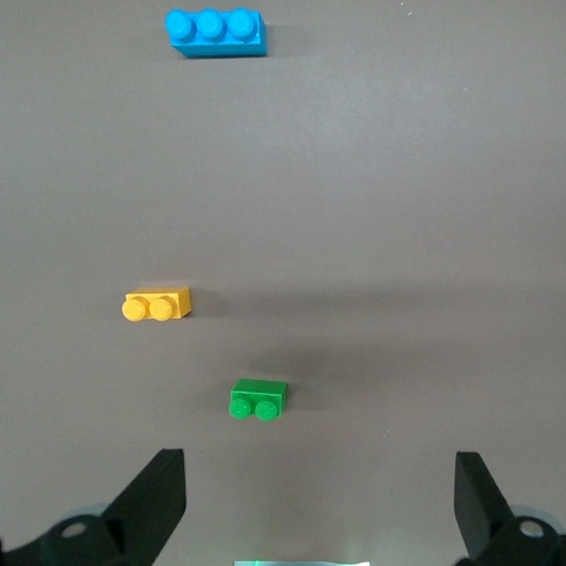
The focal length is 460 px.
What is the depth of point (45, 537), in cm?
10.9
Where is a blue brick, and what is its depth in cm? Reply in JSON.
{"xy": [216, 31], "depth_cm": 45.8}
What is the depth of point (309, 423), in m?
0.606
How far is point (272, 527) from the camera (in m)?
0.640
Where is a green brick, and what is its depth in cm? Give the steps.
Location: (257, 399)
Opposite edges: (230, 398), (286, 402)
Apparent size = √((286 − 230)² + (402 − 398)²) = 56 px
True size ≈ 6.7 cm
Distance = focal length × true size / apparent size = 460 × 6.7 / 56 = 55.0 cm
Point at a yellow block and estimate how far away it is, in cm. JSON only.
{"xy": [157, 304], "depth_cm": 52.1}
